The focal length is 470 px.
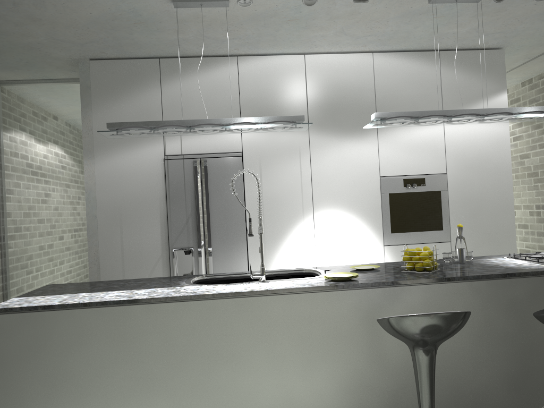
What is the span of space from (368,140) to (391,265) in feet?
5.49

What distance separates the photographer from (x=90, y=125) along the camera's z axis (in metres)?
4.53

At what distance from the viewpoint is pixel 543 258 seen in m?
3.20

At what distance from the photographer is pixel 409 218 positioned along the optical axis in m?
4.77

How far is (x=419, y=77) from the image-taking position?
189 inches

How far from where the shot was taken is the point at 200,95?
462cm

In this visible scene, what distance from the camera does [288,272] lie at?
3555 millimetres

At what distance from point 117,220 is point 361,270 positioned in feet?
8.05

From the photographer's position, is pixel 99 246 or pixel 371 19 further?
pixel 99 246

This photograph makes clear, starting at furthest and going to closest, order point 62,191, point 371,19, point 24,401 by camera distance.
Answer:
point 62,191
point 371,19
point 24,401

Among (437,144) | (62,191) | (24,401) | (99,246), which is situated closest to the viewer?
(24,401)

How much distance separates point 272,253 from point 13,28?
294 cm

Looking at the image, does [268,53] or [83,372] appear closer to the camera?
[83,372]

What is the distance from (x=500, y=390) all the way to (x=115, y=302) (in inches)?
92.5

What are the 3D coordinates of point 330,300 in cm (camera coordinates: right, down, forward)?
(35, 57, 278)

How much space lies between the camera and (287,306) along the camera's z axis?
108 inches

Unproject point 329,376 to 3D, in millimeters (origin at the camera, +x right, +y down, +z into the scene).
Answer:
(335, 1015, 2766)

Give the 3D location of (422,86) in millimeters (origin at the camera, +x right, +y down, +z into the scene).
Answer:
(1539, -1197, 4815)

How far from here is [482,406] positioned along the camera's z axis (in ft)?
9.32

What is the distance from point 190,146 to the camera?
460 centimetres

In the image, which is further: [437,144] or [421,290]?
[437,144]

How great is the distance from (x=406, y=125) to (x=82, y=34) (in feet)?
9.09

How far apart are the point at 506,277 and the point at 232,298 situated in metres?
1.67
